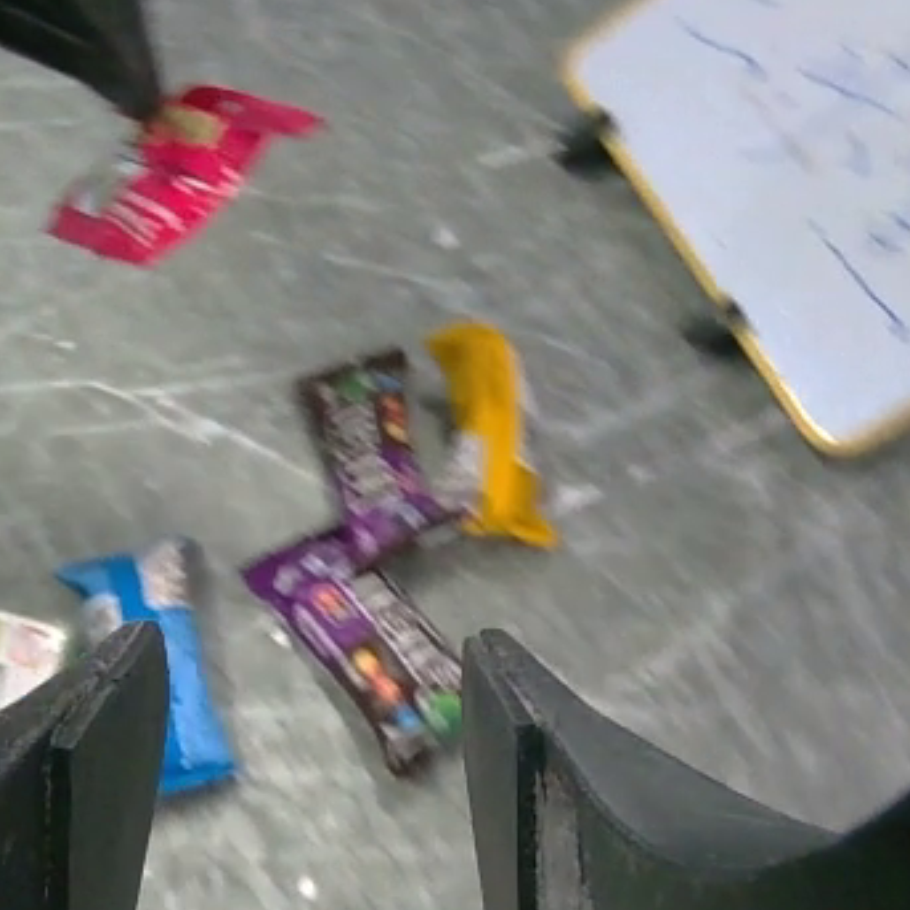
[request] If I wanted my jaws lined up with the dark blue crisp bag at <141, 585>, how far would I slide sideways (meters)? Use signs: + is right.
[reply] -0.092
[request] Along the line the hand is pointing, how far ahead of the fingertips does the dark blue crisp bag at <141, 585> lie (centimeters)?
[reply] 19.0
